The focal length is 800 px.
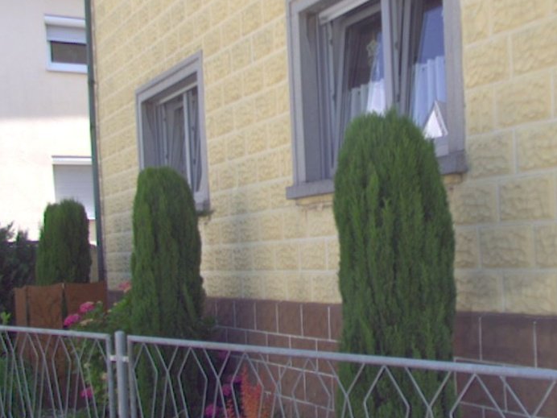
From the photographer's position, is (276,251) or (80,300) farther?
(80,300)

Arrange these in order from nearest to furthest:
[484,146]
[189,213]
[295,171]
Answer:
[484,146] → [295,171] → [189,213]

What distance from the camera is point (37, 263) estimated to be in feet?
33.7

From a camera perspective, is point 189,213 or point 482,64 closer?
point 482,64

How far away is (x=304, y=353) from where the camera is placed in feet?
19.1

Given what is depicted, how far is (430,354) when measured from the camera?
371 centimetres

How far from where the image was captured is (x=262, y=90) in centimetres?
644

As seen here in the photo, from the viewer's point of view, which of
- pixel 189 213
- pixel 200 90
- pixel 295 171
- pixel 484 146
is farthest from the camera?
pixel 200 90

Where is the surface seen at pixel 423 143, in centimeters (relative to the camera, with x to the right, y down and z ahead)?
(69, -30, 379)

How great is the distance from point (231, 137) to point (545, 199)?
3541mm

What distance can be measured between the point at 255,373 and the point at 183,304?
85cm

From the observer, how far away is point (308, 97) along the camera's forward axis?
5.98 meters

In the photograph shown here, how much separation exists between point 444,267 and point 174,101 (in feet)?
19.7

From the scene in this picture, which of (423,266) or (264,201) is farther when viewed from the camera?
(264,201)

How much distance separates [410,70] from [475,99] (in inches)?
42.1

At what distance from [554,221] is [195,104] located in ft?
17.3

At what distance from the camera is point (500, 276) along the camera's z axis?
4.17 m

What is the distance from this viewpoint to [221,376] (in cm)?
698

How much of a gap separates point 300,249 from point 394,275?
226cm

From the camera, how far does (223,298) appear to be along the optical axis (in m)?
7.12

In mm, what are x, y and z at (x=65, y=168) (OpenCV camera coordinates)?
(-3818, -687, 14631)

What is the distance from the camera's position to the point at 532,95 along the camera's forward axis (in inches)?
155

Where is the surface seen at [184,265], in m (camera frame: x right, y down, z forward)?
(-0.73, 0.44, 6.29)
